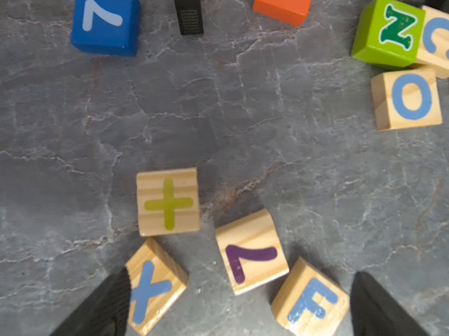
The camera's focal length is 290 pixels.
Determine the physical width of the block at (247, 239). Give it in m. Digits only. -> 0.030
